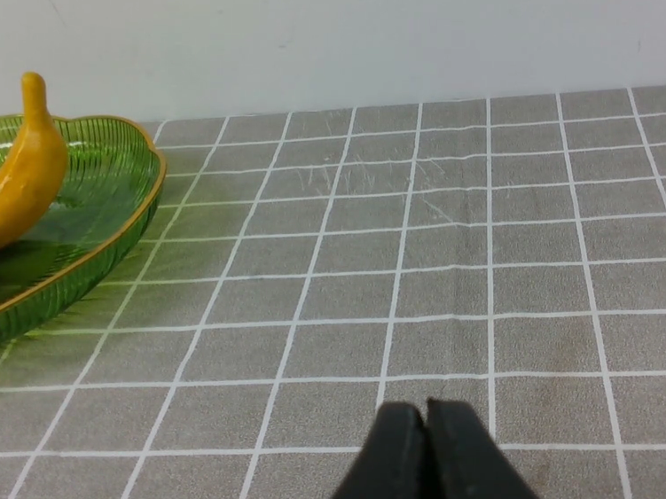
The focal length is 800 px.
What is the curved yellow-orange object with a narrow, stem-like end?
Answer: A gourd or squash-like item
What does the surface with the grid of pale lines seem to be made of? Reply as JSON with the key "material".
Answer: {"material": "tile"}
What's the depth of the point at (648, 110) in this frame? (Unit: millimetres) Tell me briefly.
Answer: Estimated at 516 millimeters.
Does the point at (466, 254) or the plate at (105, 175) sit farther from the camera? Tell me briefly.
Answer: Probably the plate at (105, 175).
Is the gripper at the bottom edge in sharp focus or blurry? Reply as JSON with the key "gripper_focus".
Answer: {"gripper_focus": "blurry"}
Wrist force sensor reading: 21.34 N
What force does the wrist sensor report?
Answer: 21.34 N
